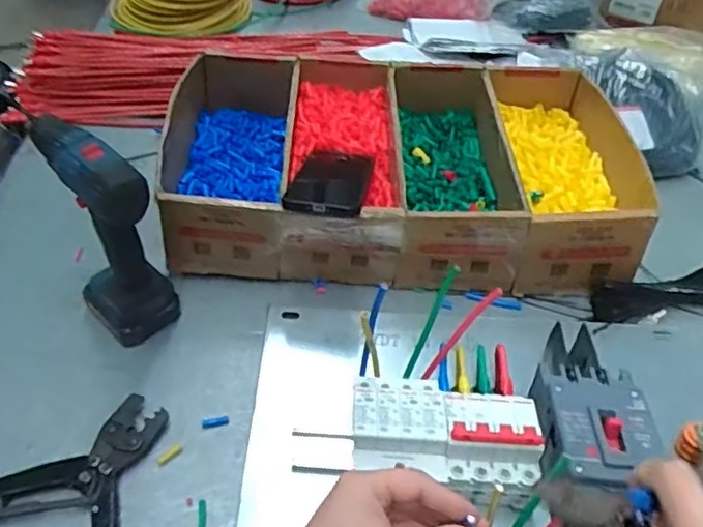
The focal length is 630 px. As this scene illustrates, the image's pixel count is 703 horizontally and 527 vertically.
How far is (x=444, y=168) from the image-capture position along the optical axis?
2.635ft

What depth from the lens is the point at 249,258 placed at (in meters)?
0.680

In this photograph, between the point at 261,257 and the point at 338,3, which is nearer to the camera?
the point at 261,257

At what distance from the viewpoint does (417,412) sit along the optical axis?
509mm

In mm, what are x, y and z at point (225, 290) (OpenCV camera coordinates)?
(-139, 29, 682)

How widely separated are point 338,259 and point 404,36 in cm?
60.8

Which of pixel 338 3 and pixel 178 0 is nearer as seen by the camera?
pixel 178 0

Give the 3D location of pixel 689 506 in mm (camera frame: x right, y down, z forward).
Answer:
(174, 126, 355)

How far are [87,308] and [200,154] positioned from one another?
25.2 cm

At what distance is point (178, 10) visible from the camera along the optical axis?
3.700 feet

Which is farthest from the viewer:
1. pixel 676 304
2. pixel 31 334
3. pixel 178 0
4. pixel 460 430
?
pixel 178 0

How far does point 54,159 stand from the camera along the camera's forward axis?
536 mm

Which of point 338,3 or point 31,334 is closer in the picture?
point 31,334

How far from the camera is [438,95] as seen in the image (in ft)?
2.843

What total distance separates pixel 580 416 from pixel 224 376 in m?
0.315

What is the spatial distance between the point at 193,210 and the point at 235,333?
0.134 metres

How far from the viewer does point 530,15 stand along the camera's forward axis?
1.195m

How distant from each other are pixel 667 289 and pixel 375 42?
2.090ft

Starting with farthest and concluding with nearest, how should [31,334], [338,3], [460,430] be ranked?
[338,3] > [31,334] > [460,430]

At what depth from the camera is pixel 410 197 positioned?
763mm

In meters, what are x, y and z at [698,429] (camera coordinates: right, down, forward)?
(0.285, 0.136, 0.562)

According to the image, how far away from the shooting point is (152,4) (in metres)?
1.114

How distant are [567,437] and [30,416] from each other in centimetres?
46.5
